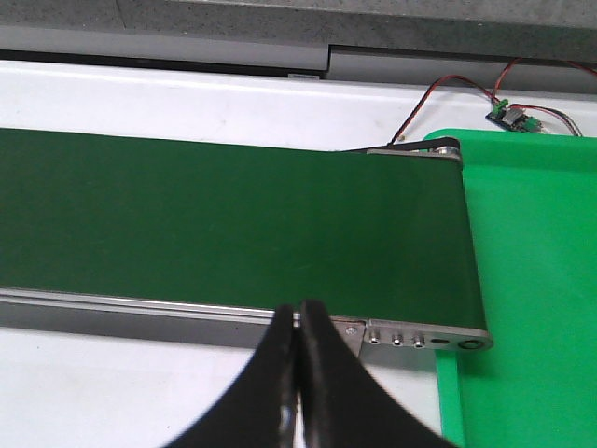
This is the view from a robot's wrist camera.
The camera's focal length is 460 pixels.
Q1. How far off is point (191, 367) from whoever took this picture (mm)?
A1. 348 millimetres.

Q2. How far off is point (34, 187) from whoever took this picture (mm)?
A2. 363 millimetres.

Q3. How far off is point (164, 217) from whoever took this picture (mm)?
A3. 346 millimetres.

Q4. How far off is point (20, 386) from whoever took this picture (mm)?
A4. 336 millimetres.

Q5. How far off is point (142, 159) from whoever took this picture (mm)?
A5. 381 millimetres.

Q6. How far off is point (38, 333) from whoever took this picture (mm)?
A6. 361 millimetres.

